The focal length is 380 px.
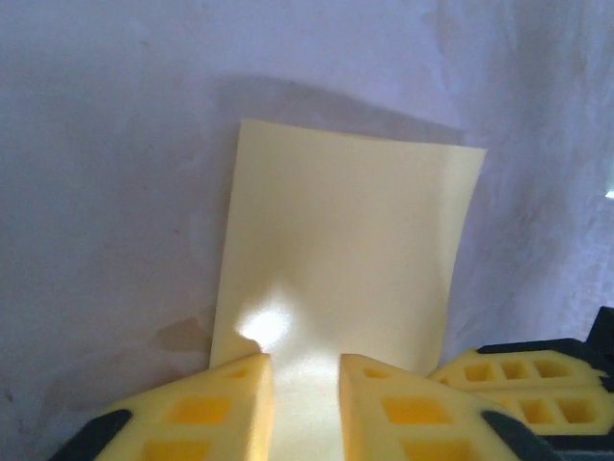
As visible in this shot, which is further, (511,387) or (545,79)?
(545,79)

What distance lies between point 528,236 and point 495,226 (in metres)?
0.04

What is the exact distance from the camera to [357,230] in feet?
0.35

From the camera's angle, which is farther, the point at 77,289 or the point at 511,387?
the point at 511,387

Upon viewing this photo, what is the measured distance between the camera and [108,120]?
0.206 feet

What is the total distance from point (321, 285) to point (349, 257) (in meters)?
0.01

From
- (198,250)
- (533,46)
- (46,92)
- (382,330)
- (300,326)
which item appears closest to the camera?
(46,92)

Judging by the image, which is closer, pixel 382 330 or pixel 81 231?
pixel 81 231

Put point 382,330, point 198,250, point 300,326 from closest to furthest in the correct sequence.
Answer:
1. point 198,250
2. point 300,326
3. point 382,330

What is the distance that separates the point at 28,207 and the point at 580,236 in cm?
30.0

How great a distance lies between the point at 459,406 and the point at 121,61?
0.271 feet

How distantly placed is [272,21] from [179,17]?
0.02 m

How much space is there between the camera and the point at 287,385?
0.10m

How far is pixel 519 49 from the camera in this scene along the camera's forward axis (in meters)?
0.15

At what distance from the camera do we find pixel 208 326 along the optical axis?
0.08 meters

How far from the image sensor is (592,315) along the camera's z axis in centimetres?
31.8

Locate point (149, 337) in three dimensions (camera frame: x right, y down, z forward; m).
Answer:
(-0.031, 0.021, 0.074)

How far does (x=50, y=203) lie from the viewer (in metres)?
0.06

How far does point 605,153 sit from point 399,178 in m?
0.23

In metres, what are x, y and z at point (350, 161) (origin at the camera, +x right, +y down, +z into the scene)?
(0.011, -0.018, 0.101)

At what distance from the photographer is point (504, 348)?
5.94 inches

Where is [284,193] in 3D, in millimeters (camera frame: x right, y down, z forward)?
(-5, -9, 89)

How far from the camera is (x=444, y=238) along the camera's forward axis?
13.9 cm
